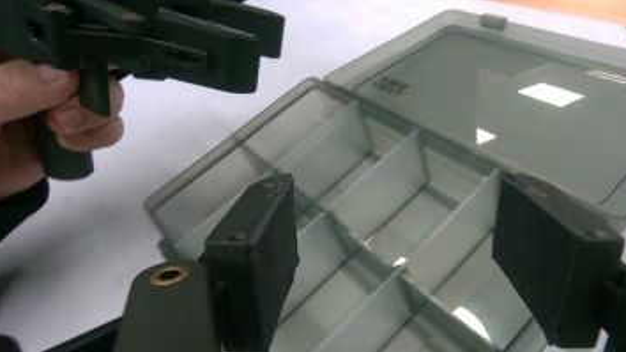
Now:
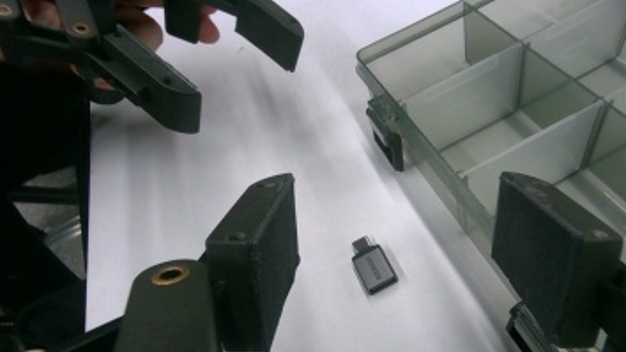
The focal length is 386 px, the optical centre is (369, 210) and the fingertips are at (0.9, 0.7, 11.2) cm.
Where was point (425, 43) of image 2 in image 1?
[205, 180]
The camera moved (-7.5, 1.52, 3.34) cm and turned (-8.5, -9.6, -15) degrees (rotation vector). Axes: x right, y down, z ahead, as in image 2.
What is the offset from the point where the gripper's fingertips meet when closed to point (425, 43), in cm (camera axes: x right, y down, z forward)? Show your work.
Same point in image 1: (205, 180)
Lens distortion: small
Without the rotation = (205, 180) rotated by (8.5, 9.6, 15) degrees = (293, 92)
Parallax in x = 293 − 425 = -132 px
Pixels from centre = 293 − 369 = -76 px
Depth = (focal length × move right − pixels from centre × move ahead) ÷ parallax = (386 × (-7.5) − (-76) × 3.34) ÷ (-132) = (-2895 − (-253.84)) ÷ (-132) = -2641.16 ÷ (-132) = 20.0 cm
Right of the camera = (x − centre x) × depth ÷ focal length = (425 − 369) × 20.0 ÷ 386 = 2.9 cm
Down from the camera = (y − centre y) × depth ÷ focal length = (43 − 210) × 20.0 ÷ 386 = -8.7 cm
From the fingertips = (right, down, depth) − fingertips = (2.9, -8.7, 20.0) − (0.9, 0.7, 11.2) = (2.0, -9.4, 8.8) cm
Between the fingers? no
